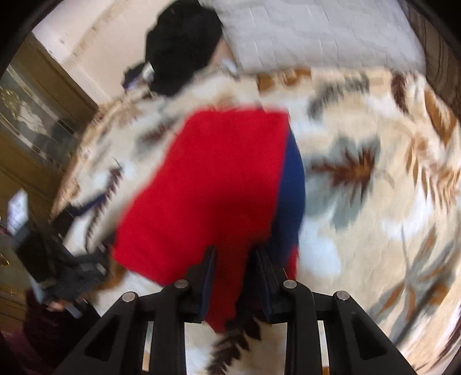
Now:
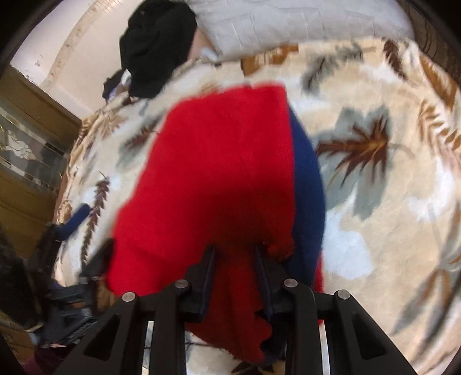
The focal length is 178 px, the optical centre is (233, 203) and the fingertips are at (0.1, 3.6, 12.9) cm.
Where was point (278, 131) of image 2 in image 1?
[275, 153]
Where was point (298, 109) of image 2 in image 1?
[298, 131]
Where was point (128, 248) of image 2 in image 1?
[136, 234]
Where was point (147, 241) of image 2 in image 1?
[153, 230]
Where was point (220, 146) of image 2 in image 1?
[228, 158]
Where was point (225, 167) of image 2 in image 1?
[230, 176]
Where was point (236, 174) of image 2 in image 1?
[238, 183]
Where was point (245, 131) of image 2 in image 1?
[249, 149]
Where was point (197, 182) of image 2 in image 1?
[206, 185]
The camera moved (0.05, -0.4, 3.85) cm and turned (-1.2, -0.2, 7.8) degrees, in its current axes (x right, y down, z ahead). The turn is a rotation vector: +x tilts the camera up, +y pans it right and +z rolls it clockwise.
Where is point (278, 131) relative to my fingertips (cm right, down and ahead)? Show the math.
Same point in image 1: (275, 153)
Lens distortion: too large to triangulate
Depth by eye: about 13.1 cm
Right of the camera: about 3.6 cm
Down from the camera: about -5.7 cm
Offset = (right, down, depth) - fingertips = (3.6, -5.7, 13.1) - (0.1, 3.6, 12.9) = (3.5, -9.3, 0.2) cm
If I closed now, would that point be between the fingertips? no
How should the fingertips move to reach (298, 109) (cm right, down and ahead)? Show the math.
Same point in image 1: (298, 131)
Lens distortion: too large to triangulate
Depth by eye: about 18.9 cm
Right of the camera: about 8.0 cm
Down from the camera: about -11.7 cm
Offset = (right, down, depth) - fingertips = (8.0, -11.7, 18.9) - (0.1, 3.6, 12.9) = (7.9, -15.3, 6.0) cm
If I closed now, would that point be between the fingertips? no
